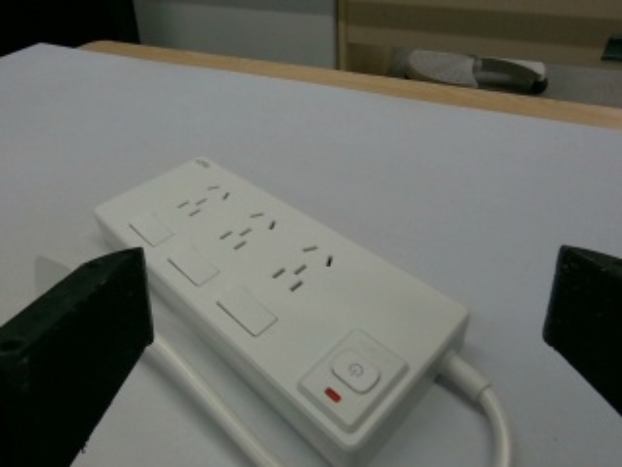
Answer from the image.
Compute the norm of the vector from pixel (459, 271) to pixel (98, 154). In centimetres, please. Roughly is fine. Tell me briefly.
My estimate is 31 centimeters.
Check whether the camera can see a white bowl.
No
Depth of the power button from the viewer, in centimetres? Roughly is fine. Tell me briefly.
Maybe 17 centimeters.
